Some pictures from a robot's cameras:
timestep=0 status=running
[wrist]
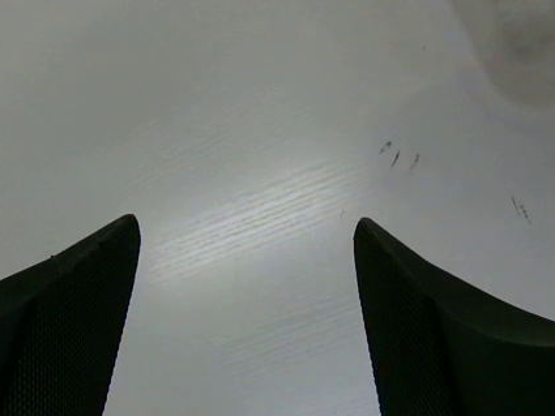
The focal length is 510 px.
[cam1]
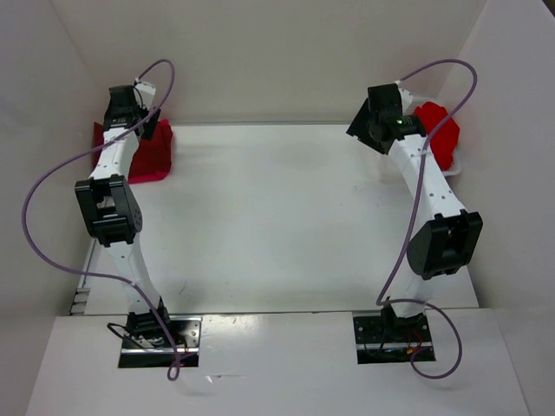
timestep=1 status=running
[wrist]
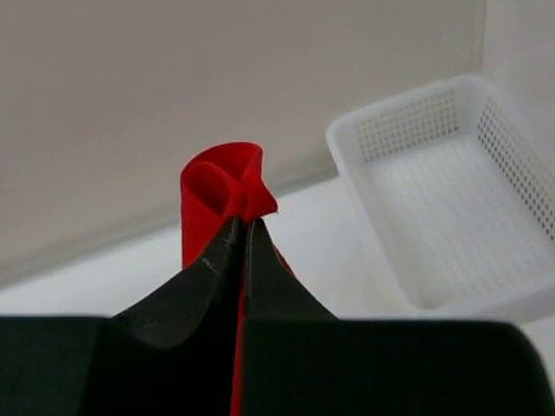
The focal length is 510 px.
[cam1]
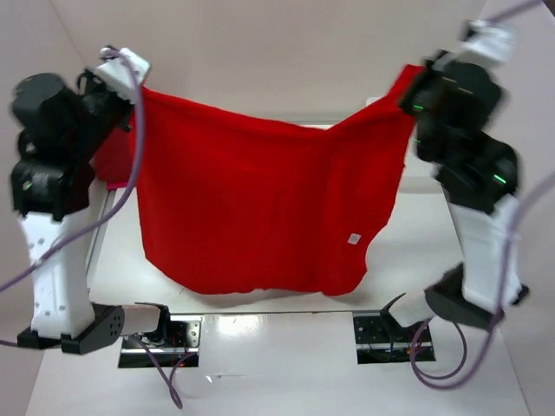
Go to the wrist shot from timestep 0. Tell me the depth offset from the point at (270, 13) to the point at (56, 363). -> Approximately -28.1 cm
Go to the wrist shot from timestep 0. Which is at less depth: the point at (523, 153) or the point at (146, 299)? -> The point at (523, 153)
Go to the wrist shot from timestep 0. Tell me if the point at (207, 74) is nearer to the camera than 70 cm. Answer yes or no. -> Yes
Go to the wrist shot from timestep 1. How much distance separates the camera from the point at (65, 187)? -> Approximately 76.9 cm
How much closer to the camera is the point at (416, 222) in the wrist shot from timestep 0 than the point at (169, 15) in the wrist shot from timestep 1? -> 20.4 cm
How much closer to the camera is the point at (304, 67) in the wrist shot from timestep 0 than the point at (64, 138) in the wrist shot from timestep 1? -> 31.5 cm
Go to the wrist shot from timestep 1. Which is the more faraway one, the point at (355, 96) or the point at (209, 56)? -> The point at (355, 96)
